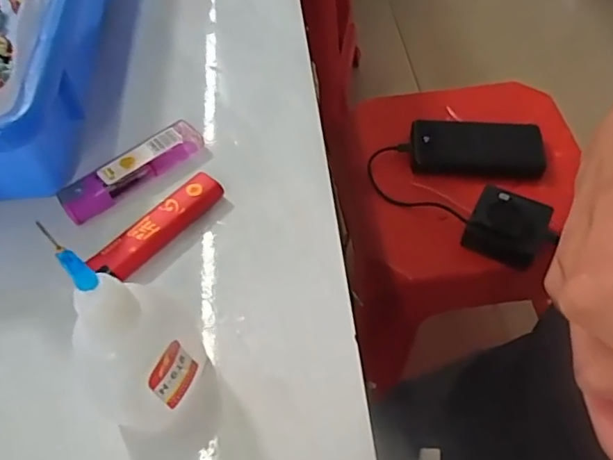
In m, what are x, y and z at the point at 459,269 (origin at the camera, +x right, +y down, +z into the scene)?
(0.168, 0.043, 0.610)

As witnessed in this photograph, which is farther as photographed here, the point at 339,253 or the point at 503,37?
the point at 503,37

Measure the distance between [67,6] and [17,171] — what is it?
9.4 centimetres

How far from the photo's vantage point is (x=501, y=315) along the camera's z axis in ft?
2.181

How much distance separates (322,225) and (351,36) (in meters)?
1.195

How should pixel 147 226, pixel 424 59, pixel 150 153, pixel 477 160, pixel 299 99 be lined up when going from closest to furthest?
pixel 147 226, pixel 150 153, pixel 299 99, pixel 477 160, pixel 424 59

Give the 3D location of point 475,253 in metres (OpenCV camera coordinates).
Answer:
(0.187, 0.026, 0.613)

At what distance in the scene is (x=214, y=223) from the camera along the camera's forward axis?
0.276 m

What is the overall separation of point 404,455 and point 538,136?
1.505 feet

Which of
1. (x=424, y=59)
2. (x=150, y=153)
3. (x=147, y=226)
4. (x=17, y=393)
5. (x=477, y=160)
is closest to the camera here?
(x=17, y=393)

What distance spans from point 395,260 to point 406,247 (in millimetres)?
22

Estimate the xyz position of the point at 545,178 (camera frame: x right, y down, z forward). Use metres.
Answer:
(0.291, -0.063, 0.675)

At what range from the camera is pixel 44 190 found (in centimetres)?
28.6

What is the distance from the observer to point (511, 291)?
0.657m

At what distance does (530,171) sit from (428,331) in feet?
0.750

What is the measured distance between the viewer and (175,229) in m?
0.268

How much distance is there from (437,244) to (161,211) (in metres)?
0.424

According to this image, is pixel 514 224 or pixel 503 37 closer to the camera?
pixel 514 224

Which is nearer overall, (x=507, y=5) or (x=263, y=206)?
(x=263, y=206)

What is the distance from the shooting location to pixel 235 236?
0.274 metres

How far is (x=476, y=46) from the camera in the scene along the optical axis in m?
2.073

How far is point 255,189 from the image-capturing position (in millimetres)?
294

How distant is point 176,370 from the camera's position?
8.26 inches
